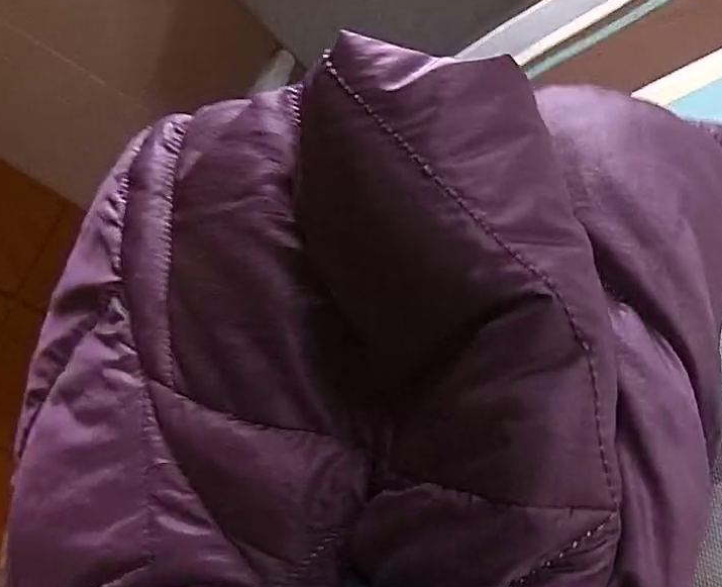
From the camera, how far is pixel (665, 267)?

It's 0.097 m away.

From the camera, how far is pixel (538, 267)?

It's 0.086 m away.

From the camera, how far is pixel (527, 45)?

It's 0.261 m away.

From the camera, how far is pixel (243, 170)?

It's 0.112 m away.

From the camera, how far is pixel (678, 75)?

It's 0.178 m away.

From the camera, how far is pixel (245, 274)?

It's 0.108 m away.

